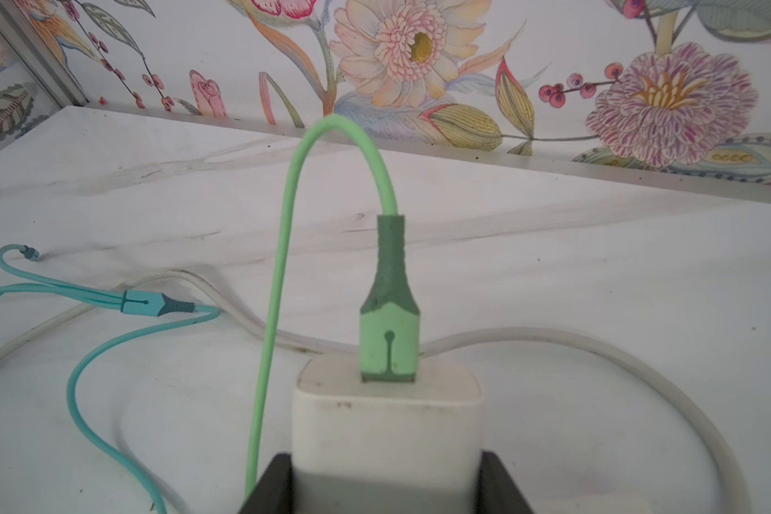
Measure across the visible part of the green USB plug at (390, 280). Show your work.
True span ≈ 3.3 cm
Edges: (388, 380), (392, 215)
Apparent span = sqrt((392 - 388)^2 + (380 - 215)^2) = 165 px
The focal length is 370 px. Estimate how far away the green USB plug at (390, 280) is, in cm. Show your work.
Depth = focal length * true span / apparent span = 370 * 3.3 / 165 = 7.4 cm
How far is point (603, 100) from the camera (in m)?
0.265
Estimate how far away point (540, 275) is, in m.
0.225
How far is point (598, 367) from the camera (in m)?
0.188
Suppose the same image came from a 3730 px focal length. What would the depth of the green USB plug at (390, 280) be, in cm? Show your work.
Depth = focal length * true span / apparent span = 3730 * 3.3 / 165 = 74.6 cm
